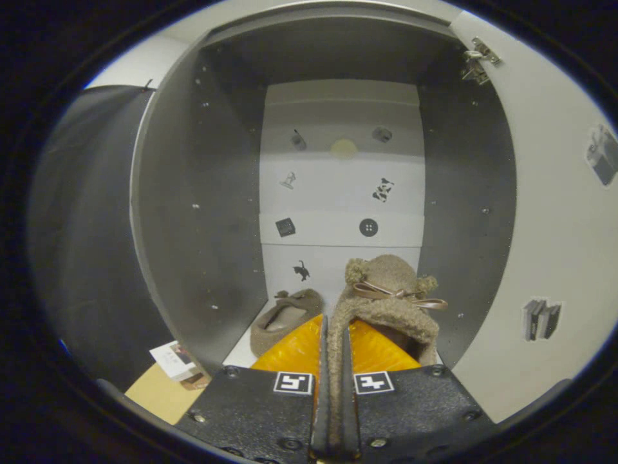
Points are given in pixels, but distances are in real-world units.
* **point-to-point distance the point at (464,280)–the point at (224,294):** 362 mm
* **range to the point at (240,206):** 372 mm
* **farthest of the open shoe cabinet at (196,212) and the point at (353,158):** The point at (353,158)
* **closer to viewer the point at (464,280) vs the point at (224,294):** The point at (464,280)
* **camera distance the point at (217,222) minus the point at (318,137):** -107 mm
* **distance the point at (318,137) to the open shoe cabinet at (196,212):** 304 mm
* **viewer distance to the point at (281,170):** 434 mm
